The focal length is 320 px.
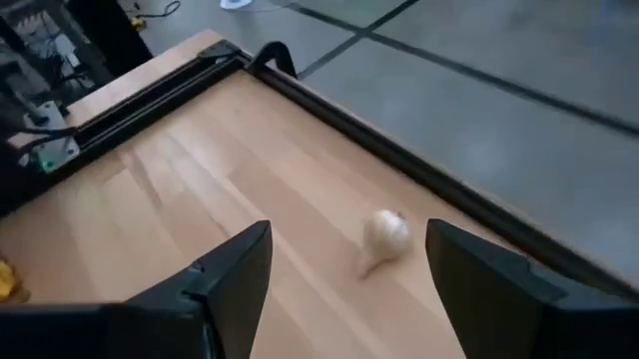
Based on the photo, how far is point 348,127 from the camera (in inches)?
16.61

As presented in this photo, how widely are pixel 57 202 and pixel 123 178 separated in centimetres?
9.9

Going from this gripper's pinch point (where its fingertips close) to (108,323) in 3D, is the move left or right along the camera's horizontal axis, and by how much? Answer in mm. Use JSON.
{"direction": "left", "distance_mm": 35}

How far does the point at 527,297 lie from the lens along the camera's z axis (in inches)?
2.47

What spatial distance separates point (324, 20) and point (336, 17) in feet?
0.283

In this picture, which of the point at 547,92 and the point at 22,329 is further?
the point at 547,92

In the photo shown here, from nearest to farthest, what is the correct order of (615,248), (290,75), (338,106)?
1. (338,106)
2. (290,75)
3. (615,248)

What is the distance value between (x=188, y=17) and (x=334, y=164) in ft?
9.677

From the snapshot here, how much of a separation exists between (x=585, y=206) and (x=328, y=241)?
125.3 cm

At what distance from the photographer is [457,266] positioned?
0.292ft

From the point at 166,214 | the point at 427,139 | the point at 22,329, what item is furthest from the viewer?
the point at 427,139

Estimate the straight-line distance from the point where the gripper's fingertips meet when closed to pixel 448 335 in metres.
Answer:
0.223

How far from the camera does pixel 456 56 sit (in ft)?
5.840

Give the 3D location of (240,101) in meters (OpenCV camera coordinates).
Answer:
(-0.126, -0.128, 0.520)

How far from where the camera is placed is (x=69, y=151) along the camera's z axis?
49.4 cm

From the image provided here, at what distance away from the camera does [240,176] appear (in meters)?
0.424

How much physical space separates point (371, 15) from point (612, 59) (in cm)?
134.8

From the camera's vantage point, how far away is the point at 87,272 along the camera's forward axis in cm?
38.0

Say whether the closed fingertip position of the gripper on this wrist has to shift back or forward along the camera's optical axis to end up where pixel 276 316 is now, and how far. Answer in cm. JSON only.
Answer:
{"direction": "forward", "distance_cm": 20.1}

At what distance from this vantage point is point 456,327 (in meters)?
0.093

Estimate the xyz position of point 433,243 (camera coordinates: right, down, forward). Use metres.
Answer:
(0.037, 0.020, 0.105)

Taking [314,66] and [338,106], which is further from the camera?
[314,66]

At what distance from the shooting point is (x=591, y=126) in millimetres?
1350

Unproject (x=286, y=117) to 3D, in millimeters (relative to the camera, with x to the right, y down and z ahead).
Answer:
(-48, -94, 475)

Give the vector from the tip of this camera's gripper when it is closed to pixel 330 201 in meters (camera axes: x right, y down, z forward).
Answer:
(0.003, 0.005, 0.265)

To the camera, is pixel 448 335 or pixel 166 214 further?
pixel 166 214

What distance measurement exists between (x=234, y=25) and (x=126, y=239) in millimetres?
2504
